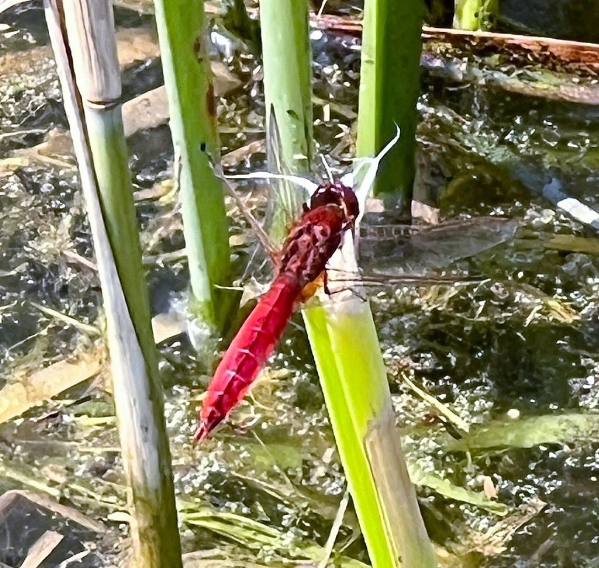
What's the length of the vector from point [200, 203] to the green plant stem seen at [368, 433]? ~7.9 cm
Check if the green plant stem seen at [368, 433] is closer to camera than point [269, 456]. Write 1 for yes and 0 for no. 1
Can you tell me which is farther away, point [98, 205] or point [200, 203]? point [200, 203]
